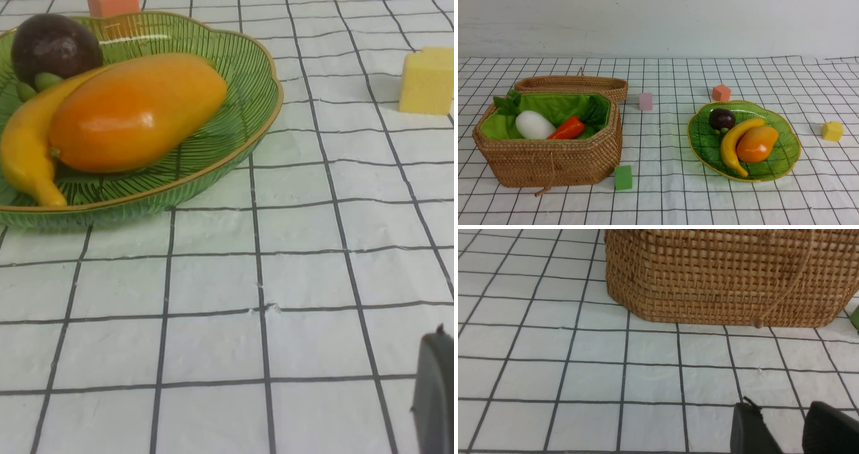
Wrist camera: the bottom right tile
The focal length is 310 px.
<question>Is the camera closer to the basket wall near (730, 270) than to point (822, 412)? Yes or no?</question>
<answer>No</answer>
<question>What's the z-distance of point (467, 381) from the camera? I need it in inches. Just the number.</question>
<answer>10.0</answer>
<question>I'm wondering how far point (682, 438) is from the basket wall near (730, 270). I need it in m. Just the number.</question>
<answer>0.148</answer>
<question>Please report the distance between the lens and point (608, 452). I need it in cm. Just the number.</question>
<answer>22.2</answer>
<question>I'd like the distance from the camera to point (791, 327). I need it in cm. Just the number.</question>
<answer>34.4</answer>
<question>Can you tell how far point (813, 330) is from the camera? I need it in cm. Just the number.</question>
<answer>34.4</answer>
